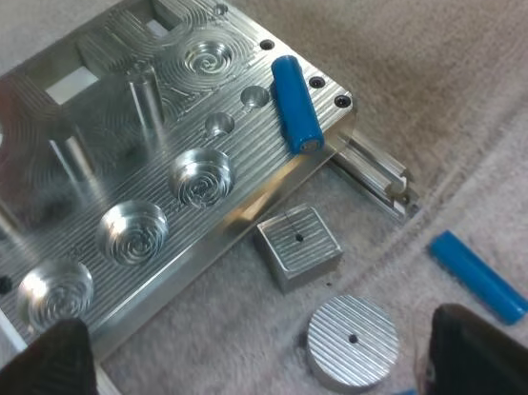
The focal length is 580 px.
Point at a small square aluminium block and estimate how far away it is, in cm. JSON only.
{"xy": [298, 245], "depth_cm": 35.1}
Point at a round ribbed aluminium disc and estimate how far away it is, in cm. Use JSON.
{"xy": [353, 341], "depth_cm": 32.2}
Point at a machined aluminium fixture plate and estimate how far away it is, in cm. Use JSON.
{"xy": [157, 157], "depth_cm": 35.3}
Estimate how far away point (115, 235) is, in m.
0.329
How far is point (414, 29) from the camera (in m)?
0.478
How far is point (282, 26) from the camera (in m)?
0.484
